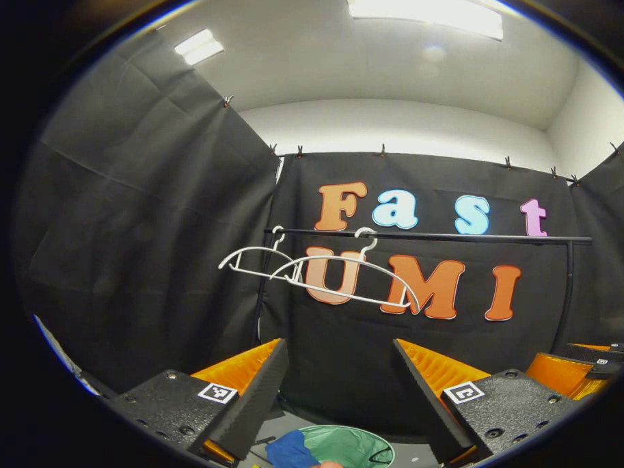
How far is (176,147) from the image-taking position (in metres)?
0.712

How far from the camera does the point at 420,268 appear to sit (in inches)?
33.82

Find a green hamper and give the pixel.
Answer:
[350, 450]

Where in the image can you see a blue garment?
[290,453]

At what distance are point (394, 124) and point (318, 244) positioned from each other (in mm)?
1774

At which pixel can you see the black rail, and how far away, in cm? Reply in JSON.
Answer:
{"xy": [453, 237], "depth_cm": 39.0}

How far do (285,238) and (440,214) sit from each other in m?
0.823

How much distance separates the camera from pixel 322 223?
1.169m

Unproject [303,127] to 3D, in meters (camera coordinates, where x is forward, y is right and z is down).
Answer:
(2.315, -0.148, -1.431)

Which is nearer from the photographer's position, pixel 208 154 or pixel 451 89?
pixel 208 154

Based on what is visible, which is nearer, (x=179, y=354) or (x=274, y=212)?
(x=179, y=354)

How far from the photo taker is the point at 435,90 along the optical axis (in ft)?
5.325

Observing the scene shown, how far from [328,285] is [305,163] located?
35.32 inches

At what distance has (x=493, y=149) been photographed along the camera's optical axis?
1475 mm

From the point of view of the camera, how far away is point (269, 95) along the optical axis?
7.707ft

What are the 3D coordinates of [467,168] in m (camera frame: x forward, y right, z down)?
(0.896, 0.808, -0.407)

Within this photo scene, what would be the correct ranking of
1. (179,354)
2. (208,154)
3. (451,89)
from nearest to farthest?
(179,354) < (208,154) < (451,89)

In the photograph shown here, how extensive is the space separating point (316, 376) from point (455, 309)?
0.801 meters

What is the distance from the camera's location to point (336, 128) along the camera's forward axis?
2.131 metres

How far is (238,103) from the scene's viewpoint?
2.535m
